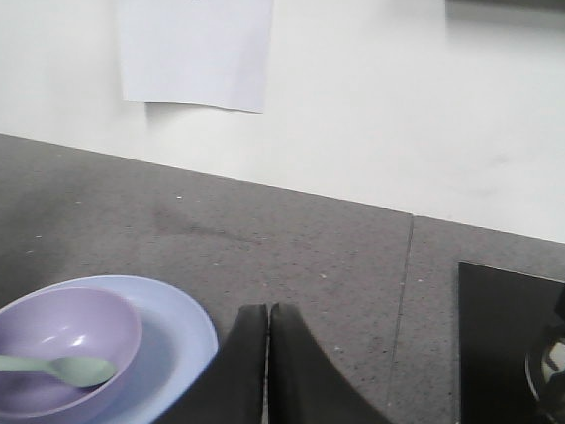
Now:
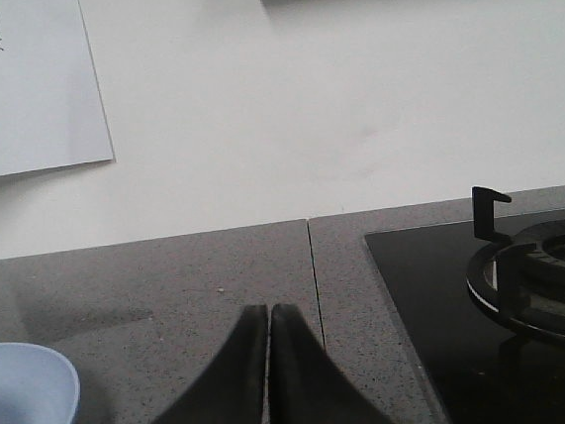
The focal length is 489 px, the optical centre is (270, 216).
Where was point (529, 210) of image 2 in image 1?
out of view
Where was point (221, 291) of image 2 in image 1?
[322, 277]
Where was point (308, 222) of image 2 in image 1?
[413, 219]
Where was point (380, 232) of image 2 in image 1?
[474, 263]
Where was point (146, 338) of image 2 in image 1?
hidden
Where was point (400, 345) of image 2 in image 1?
[449, 396]
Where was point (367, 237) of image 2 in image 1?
[461, 264]
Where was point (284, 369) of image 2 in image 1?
on the gripper
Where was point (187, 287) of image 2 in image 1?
[296, 261]
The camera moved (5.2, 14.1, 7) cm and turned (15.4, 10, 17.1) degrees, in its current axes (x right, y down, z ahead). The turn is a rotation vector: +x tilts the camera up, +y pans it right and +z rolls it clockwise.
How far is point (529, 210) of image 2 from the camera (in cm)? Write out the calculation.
Same point in image 1: out of view, so can't triangulate
Depth by eye ≈ 55.6 cm
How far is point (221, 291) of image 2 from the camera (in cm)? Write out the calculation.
Same point in image 1: (322, 277)
Lens distortion: small
Corrected for the turn = (322, 277) rotated by (-15.4, -10, -17.1) degrees = (275, 409)
Parallax in y = 409 − 291 = 118 px
Pixels from centre = 409 − 216 = 193 px
Depth = (focal length × move down − pixels from centre × move ahead) ÷ parallax = (489 × 14.1 − 193 × 7) ÷ 118 = (6894.9 − 1351) ÷ 118 = 5543.9 ÷ 118 = 47.0 cm
